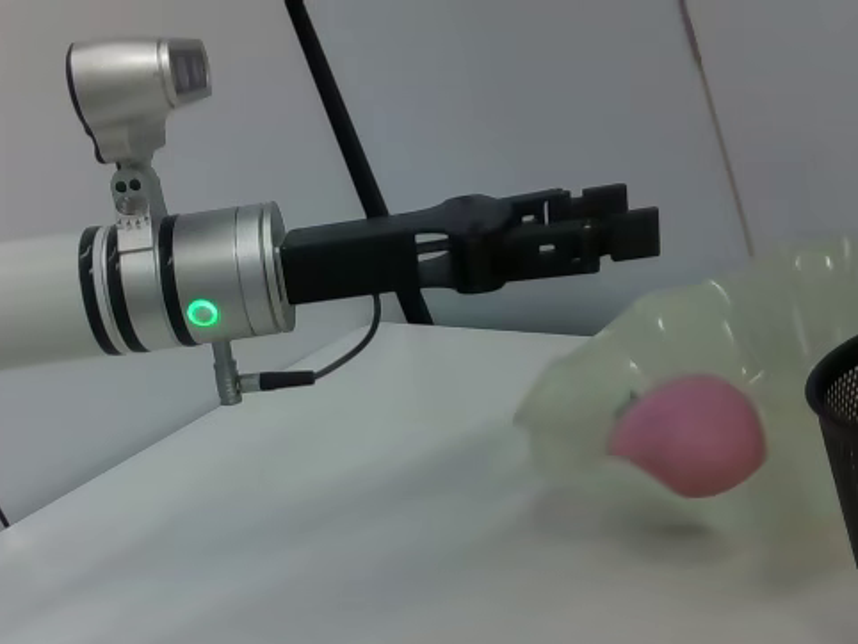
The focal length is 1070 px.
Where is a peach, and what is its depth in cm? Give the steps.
Pixel: (684, 433)
Edges: (637, 399), (756, 470)
Span in pixels = √((756 - 637)² + (470 - 399)²) = 139 px
Physical span ≈ 5.5 cm
Distance from the camera = focal length × physical span / span in pixels = 1070 × 5.5 / 139 = 42.3 cm
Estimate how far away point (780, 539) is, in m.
0.44
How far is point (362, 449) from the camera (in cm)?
70.4
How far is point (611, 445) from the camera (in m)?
0.47
